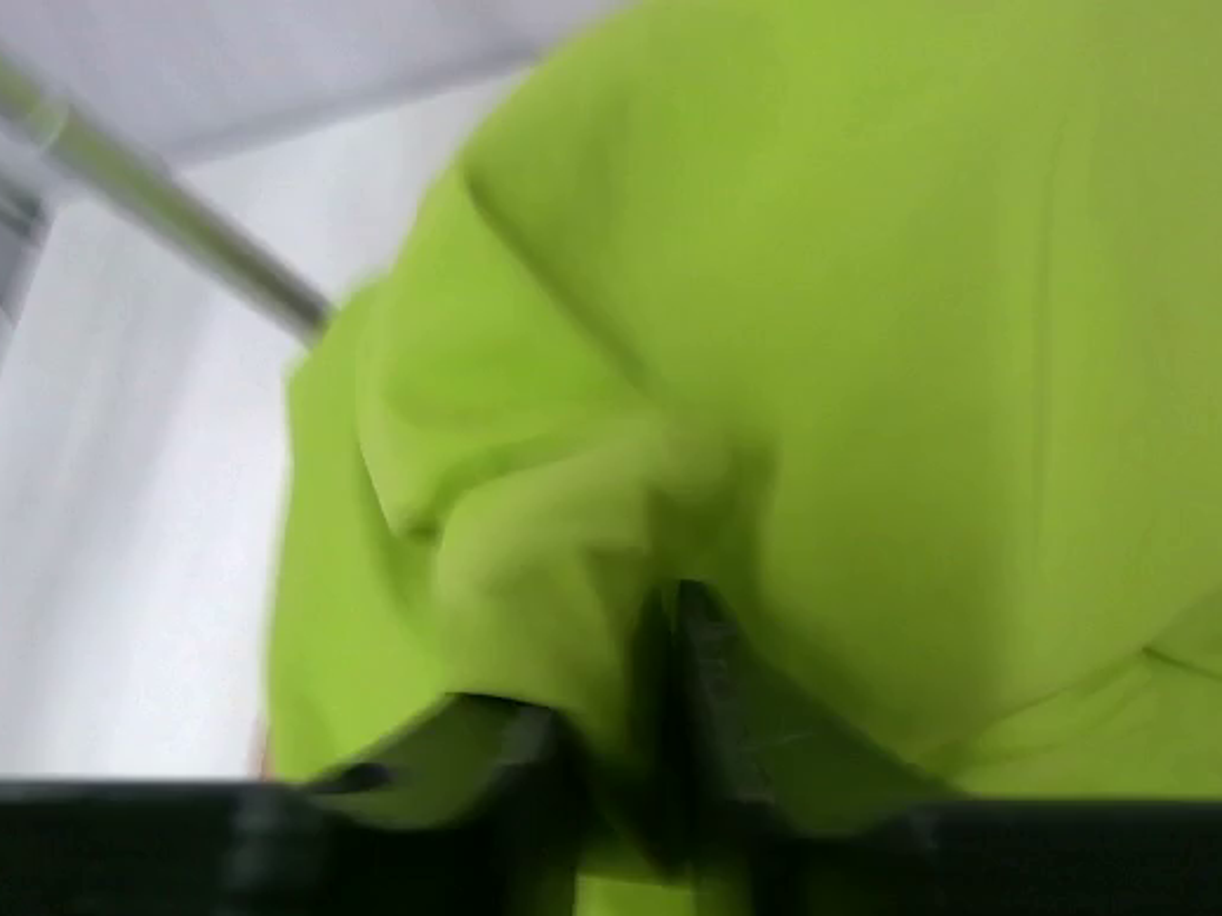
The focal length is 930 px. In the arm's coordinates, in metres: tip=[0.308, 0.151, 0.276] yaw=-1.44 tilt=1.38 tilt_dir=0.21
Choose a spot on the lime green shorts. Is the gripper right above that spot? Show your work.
Lime green shorts: at (931, 307)
Spot straight below the gripper: (596, 633)
Gap right in the picture: about 0.061 m
Gap up in the picture: about 0.074 m
Picture right, in the arm's axes = (cos(yaw), sin(yaw)) = (cos(-1.44), sin(-1.44)) = (0.130, -0.991)
Picture up, in the arm's axes = (-sin(yaw), cos(yaw)) = (0.991, 0.130)
Move = gap right * picture right + gap up * picture up = 0.061 * (0.130, -0.991) + 0.074 * (0.991, 0.130) = (0.081, -0.051) m
Goal = tip + move = (0.308, 0.151) + (0.081, -0.051) = (0.389, 0.100) m
Length of the move = sqrt(0.081^2 + (-0.051)^2) = 0.096 m
Lined up (within 0.02 m)? 0.096 >= 0.02, so no
